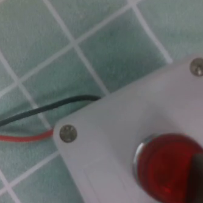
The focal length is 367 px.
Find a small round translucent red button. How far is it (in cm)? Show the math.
Pixel: (168, 168)
Edge pixels: (153, 197), (177, 134)
Span in the image = sqrt((177 - 153)**2 + (197 - 134)**2) = 67 px
Real span ~ 2.5 cm
Depth = focal length * real span / span in the image = 367 * 2.5 / 67 = 13.7 cm
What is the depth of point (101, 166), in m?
0.153
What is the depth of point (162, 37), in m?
0.216
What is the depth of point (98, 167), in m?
0.153
